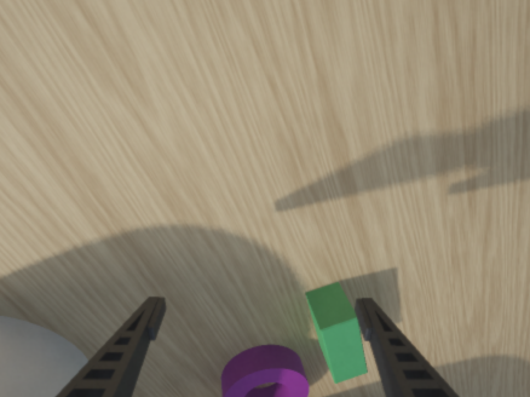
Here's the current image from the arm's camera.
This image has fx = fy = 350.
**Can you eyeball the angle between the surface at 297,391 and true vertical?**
90°

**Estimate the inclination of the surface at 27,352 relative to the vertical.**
15°

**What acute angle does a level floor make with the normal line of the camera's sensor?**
62°

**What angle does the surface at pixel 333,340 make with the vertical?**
90°

